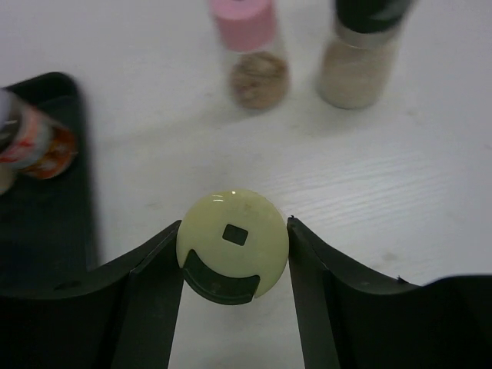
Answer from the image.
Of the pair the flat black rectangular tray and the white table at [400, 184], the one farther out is the flat black rectangular tray.
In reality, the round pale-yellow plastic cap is 44 mm wide.
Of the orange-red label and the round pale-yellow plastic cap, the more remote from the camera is the orange-red label.
